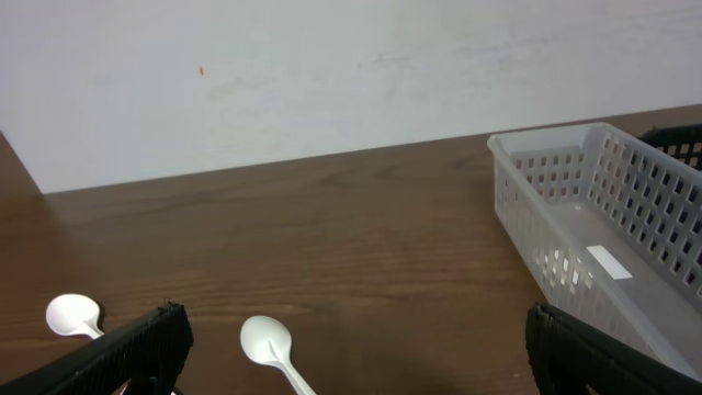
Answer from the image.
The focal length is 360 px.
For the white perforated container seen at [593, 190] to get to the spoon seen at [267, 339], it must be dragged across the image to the left.
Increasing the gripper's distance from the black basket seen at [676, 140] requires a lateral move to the left.
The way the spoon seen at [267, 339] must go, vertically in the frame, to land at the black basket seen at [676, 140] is up.
